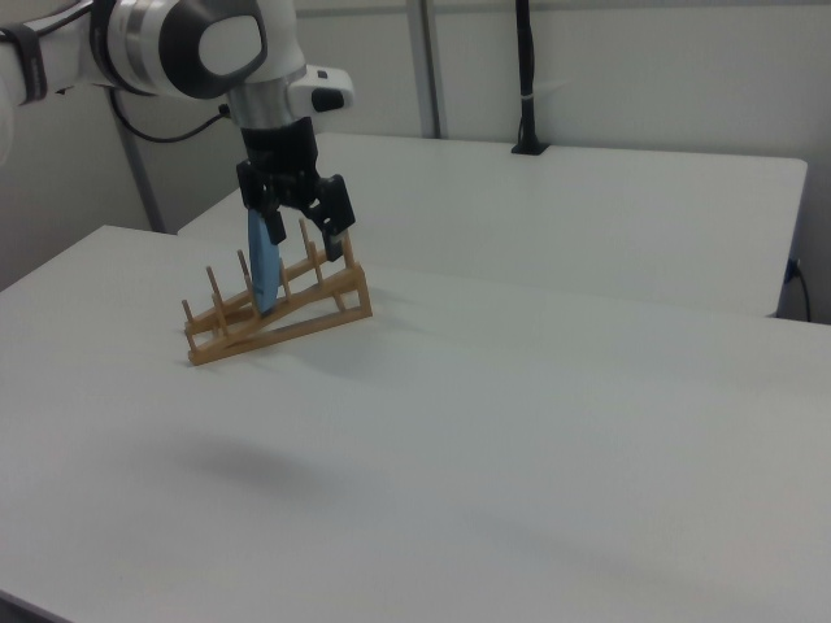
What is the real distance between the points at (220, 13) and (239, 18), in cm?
1.9
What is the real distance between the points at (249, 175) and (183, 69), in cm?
23.1
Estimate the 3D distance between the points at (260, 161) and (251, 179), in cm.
7.7
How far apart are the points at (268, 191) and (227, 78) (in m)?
0.189
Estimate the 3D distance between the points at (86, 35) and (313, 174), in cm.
25.5
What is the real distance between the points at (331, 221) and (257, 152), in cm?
10.5
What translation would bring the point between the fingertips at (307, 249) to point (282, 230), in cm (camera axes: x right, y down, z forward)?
-3.3, -2.5, 2.0
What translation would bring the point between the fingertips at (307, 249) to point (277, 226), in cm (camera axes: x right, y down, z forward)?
-3.7, -2.9, 1.1
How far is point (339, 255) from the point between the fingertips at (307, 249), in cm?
5.5
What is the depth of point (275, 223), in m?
0.940
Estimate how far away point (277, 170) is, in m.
0.831
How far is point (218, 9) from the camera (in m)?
0.685
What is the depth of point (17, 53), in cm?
66.6
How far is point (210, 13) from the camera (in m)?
0.680
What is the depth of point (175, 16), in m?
0.667
